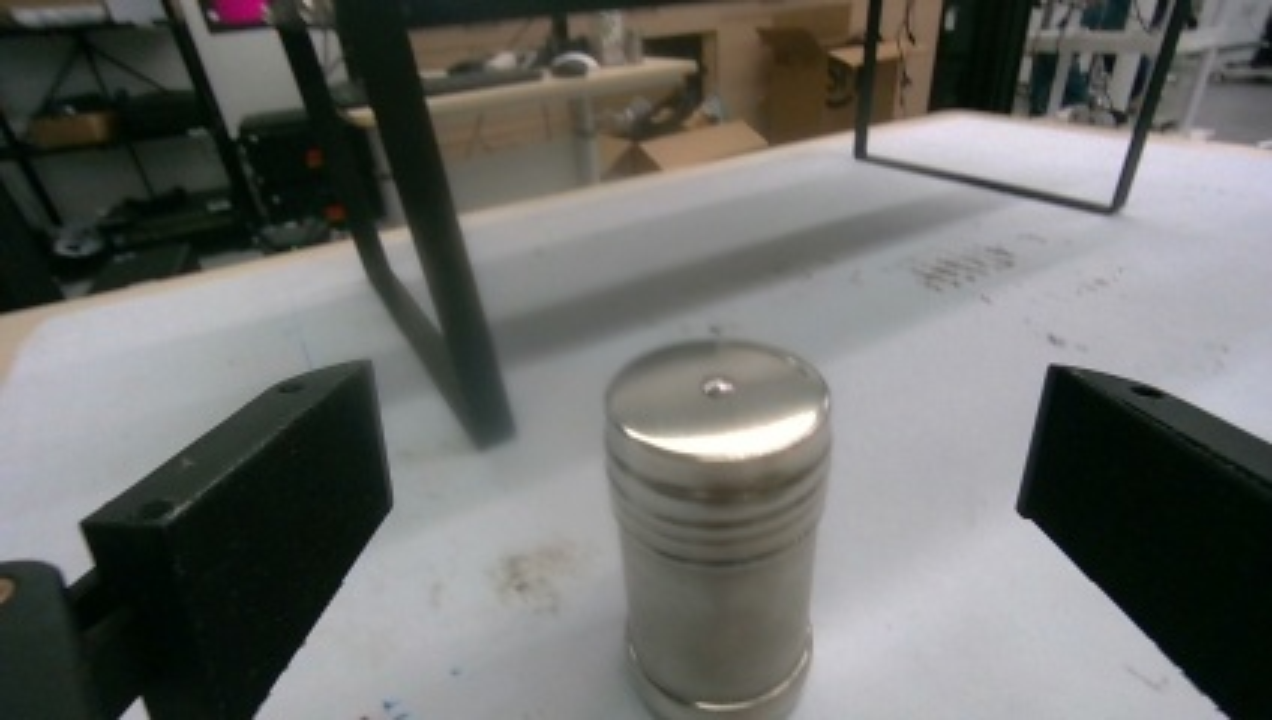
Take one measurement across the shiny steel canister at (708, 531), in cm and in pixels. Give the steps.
Physical size ≈ 3.4 cm
Endpoints: (622, 531), (814, 531)
Apparent size = 814 − 622 = 192 px
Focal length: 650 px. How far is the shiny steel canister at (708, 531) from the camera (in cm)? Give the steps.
Distance = focal length × physical size ÷ apparent size = 650 × 3.4 ÷ 192 = 11.5 cm
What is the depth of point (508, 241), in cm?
42.7
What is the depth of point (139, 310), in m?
0.372
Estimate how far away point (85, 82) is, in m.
2.364
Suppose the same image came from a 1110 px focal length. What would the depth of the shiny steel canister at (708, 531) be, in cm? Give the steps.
Distance = focal length × physical size ÷ apparent size = 1110 × 3.4 ÷ 192 = 19.7 cm
